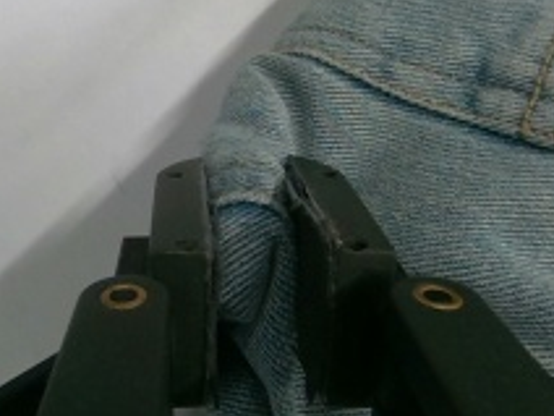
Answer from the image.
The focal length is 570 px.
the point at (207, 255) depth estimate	3.0 in
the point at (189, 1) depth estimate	6.4 in
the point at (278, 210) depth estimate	3.7 in
